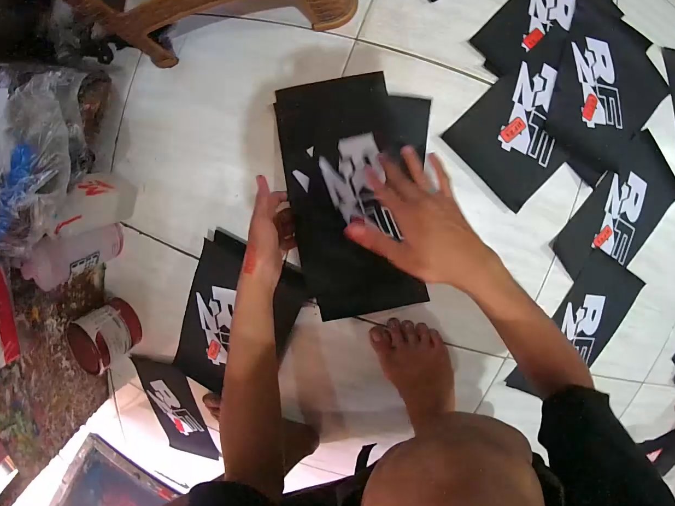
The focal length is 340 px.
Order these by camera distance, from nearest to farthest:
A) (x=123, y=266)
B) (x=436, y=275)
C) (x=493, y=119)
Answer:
(x=436, y=275)
(x=493, y=119)
(x=123, y=266)

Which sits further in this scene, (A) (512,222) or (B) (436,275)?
(A) (512,222)

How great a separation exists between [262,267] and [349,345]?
0.723ft

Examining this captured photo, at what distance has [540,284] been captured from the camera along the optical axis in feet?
1.513

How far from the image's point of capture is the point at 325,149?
45.6 cm

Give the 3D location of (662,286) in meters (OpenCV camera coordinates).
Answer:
(0.616, 0.079, 0.416)

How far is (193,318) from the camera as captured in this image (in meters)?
0.550

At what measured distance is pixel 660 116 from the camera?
13.23 inches

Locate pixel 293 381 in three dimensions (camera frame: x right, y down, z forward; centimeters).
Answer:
(-8.1, 22.2, 55.2)

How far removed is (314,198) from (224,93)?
0.225m

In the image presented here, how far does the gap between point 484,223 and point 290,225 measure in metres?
0.277

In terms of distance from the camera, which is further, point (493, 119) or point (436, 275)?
point (493, 119)

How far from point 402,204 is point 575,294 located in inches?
14.01

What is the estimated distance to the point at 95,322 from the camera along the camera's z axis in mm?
495

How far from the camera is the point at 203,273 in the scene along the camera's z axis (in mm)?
521

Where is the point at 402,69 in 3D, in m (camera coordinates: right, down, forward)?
(0.084, -0.255, 0.413)

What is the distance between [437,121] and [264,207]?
0.259 m

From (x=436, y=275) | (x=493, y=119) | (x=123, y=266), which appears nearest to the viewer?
(x=436, y=275)

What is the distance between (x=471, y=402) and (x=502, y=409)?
2.52 inches

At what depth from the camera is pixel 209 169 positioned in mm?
493

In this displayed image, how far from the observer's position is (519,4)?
0.352 meters

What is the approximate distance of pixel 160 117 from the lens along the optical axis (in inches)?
19.16
